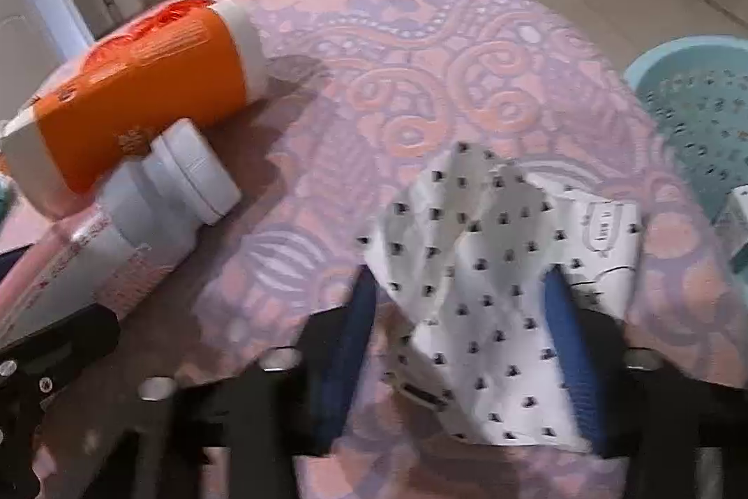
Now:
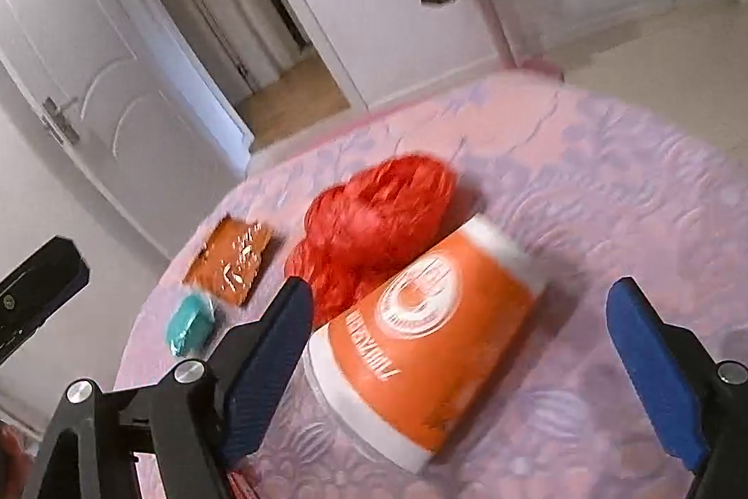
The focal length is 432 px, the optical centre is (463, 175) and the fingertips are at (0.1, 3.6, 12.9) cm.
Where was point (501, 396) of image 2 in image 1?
[227, 245]
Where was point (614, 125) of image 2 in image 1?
out of view
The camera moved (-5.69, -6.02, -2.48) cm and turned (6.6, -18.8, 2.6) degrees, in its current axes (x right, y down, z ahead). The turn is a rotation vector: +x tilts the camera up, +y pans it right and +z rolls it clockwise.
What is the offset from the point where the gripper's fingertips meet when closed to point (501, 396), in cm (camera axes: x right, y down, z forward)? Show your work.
Same point in image 1: (227, 245)
Lens distortion: too large to triangulate
Estimated depth: about 18.9 cm
Right of the camera: about 1.8 cm
Down from the camera: about 10.7 cm
From the fingertips = (right, down, depth) - fingertips = (1.8, 10.7, 18.9) - (0.1, 3.6, 12.9) = (1.7, 7.1, 6.0) cm
Is that point where the fingertips would close? no
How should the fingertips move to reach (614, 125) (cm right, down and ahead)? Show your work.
Same point in image 1: out of view, so can't triangulate
Estimated depth: about 28.0 cm
Right of the camera: about 10.3 cm
Down from the camera: about -3.4 cm
From the fingertips = (right, down, depth) - fingertips = (10.3, -3.4, 28.0) - (0.1, 3.6, 12.9) = (10.2, -7.0, 15.1) cm
Is that point where the fingertips would close? no
